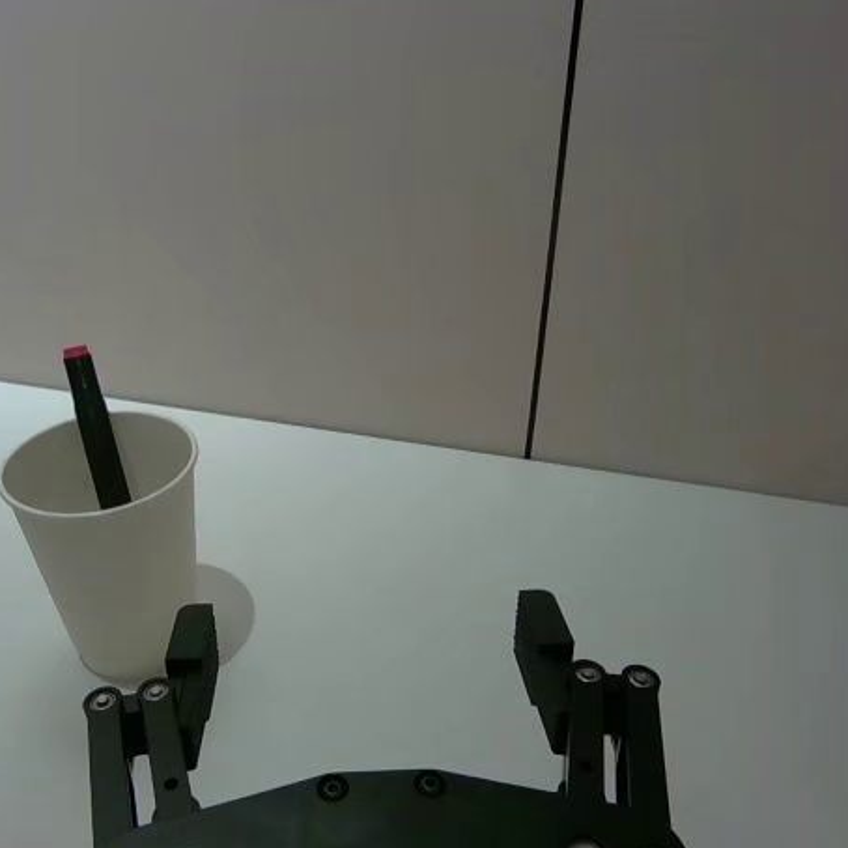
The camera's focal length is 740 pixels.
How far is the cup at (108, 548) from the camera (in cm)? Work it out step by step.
Actual size: about 7.5 cm
Opposite edges: (44, 580), (195, 506)
Size in the image = sqrt((195 - 44)^2 + (580 - 506)^2) = 168 px
Depth = focal length * actual size / size in the image = 740 * 7.5 / 168 = 33.0 cm
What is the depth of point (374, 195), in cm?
47.0
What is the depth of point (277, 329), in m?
0.541
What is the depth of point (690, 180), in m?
0.408
